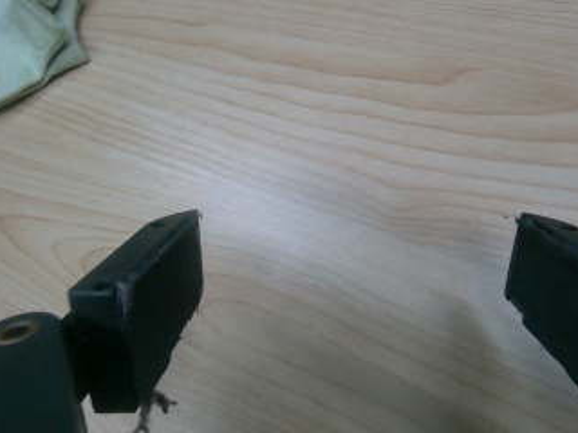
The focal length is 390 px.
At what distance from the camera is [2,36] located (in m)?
0.21

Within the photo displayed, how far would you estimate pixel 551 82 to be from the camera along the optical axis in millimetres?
150

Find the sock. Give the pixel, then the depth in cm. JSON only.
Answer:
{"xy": [2, 46], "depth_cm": 20.7}

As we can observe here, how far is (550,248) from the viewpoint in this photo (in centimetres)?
7.6

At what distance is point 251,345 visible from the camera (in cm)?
12.0

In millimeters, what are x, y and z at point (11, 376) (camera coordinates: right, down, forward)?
(-37, 21, 55)

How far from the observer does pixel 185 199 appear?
152mm

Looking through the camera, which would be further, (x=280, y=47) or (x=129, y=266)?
(x=280, y=47)

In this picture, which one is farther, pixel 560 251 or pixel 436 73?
pixel 436 73

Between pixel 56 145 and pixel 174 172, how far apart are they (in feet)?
0.20

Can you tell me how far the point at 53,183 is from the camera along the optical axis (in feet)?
0.55

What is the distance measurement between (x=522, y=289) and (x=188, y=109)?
148mm

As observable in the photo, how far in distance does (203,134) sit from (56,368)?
0.12m

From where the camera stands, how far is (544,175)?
0.13 metres

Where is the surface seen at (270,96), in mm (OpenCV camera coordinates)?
(-8, -53, 172)

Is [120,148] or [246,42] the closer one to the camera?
[120,148]

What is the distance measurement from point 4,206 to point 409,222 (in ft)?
0.53

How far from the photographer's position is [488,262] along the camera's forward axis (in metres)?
0.12
